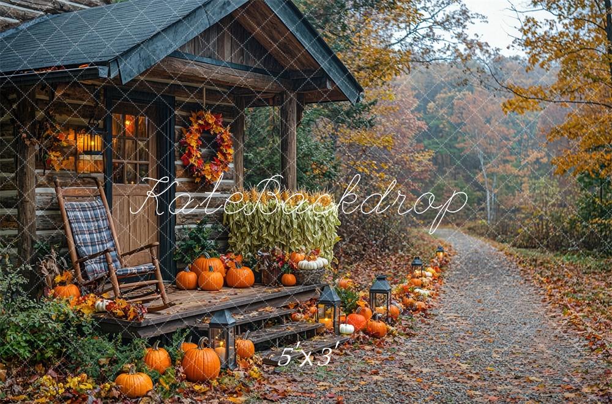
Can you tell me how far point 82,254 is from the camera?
6.07m

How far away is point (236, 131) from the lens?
28.4 ft

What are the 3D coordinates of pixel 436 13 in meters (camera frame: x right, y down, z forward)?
(2.99, -4.35, 13.94)

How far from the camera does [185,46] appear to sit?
7.14 m

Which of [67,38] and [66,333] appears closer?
[66,333]

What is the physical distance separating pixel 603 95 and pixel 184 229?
8927mm

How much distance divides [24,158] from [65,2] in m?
3.21

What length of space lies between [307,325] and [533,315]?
3.46 metres

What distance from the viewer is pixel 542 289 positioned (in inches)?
408

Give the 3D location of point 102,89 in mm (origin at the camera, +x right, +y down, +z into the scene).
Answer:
(-2292, -1272, 6820)

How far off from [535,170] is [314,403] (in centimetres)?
2657

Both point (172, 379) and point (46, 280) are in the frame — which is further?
point (46, 280)

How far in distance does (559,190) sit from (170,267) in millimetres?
16347

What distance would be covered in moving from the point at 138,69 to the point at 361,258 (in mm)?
8953

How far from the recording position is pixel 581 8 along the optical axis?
36.4 ft

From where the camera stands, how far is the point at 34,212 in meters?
6.29

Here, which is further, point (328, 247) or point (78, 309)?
point (328, 247)

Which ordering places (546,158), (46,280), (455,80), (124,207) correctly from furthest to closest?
1. (455,80)
2. (546,158)
3. (124,207)
4. (46,280)

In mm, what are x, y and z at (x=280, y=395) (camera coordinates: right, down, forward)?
(-196, 1494, 4668)

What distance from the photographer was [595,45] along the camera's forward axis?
11.0 m

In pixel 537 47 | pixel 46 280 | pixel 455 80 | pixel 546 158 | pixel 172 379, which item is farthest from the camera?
pixel 455 80

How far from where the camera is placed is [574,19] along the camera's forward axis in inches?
431

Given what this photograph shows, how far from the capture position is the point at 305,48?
7.75 m
